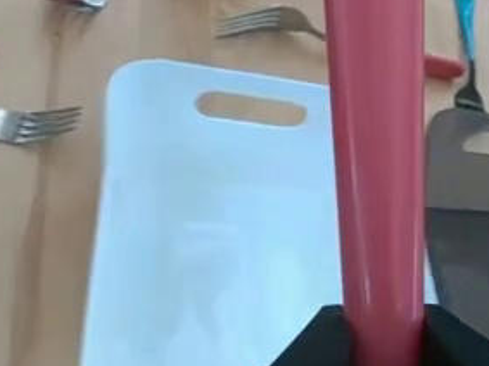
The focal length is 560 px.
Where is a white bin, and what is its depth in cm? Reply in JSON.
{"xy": [208, 263], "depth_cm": 29.4}
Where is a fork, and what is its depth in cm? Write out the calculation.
Pixel: (375, 142)
Edge pixels: (339, 227), (422, 227)
Size in the image = 422 - 339 = 83 px
True size ≈ 1.4 cm
Distance = focal length * true size / size in the image = 560 * 1.4 / 83 = 9.4 cm
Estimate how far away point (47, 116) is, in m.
0.313
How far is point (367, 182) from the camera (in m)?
0.091
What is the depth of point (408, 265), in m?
0.093
